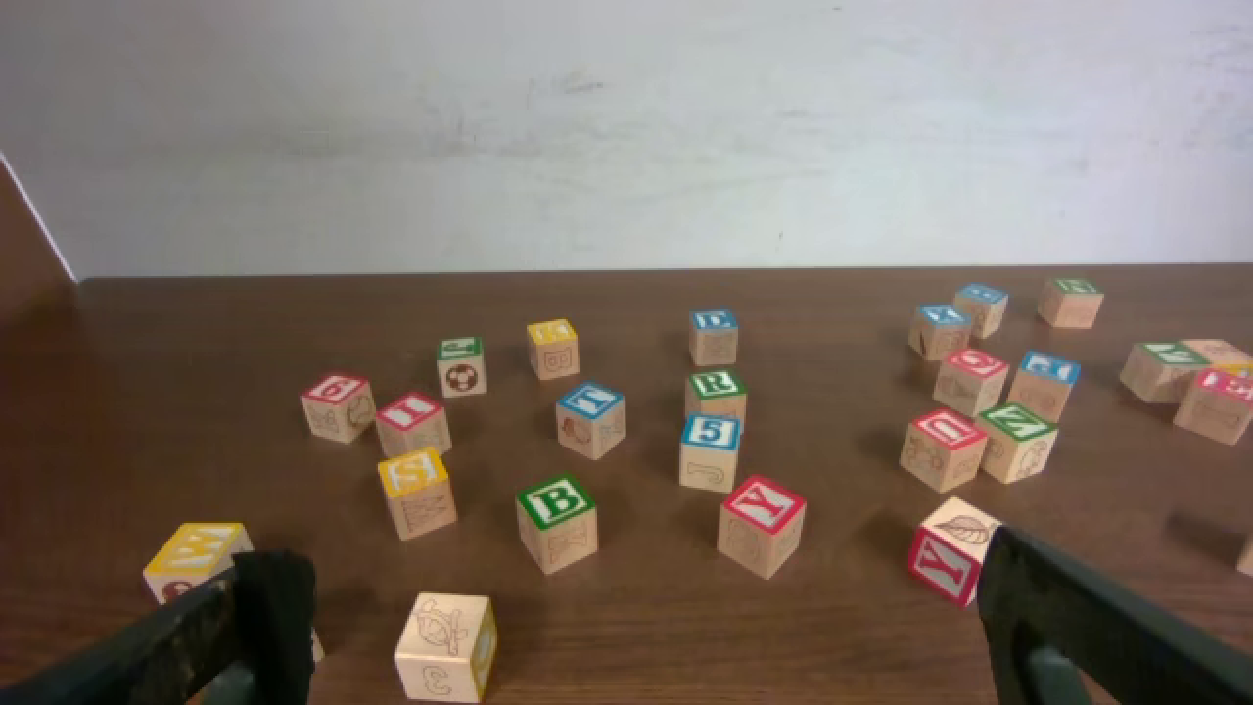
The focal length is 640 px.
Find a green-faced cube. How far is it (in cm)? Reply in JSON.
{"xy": [555, 502], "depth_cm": 30.4}
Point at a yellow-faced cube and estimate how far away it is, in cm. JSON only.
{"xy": [551, 335], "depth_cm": 44.7}
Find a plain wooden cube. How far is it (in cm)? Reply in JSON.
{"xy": [451, 637], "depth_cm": 24.1}
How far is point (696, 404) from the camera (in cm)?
39.0
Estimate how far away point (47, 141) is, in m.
0.561
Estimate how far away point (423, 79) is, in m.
0.534
